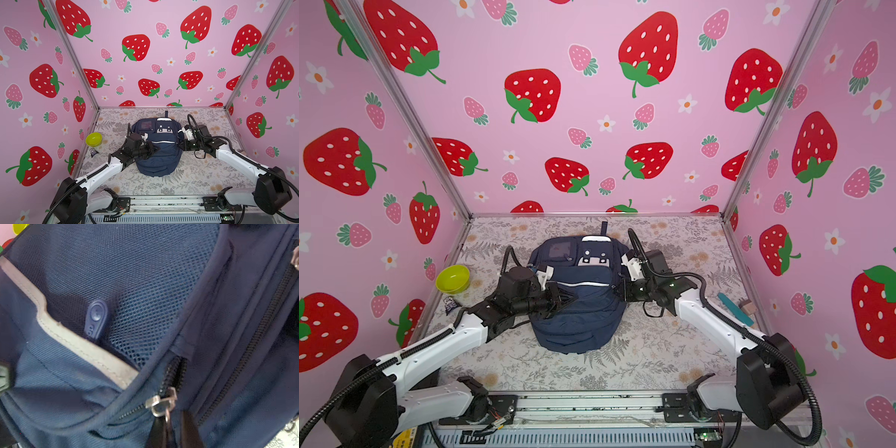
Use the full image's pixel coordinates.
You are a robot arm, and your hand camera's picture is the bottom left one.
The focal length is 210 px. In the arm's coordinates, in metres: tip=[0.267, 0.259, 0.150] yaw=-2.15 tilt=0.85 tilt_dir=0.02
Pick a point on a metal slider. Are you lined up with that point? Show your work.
Metal slider: pixel (160, 404)
Spot straight below the gripper: (172, 423)
Offset right in the picture ≈ 0.005 m, after correcting for the viewing angle (in raw pixels, the point is left of the landing spot)
Offset up in the picture ≈ 0.012 m
Picture right, in the arm's axes = (cos(yaw), sin(yaw)) = (cos(-2.15), sin(-2.15)) = (-0.547, -0.837)
Picture up, in the arm's axes = (-sin(yaw), cos(yaw)) = (0.837, -0.547)
Move = offset right × picture right + offset up × picture up = 0.005 × (-0.547, -0.837) + 0.012 × (0.837, -0.547) = (0.007, -0.011) m
Target = tip + move = (0.267, 0.259) + (0.007, -0.011) = (0.274, 0.248) m
Length of the move = √(0.007² + (-0.011)²) = 0.013 m
Lined up (within 0.02 m)? 0.013 < 0.02, so yes
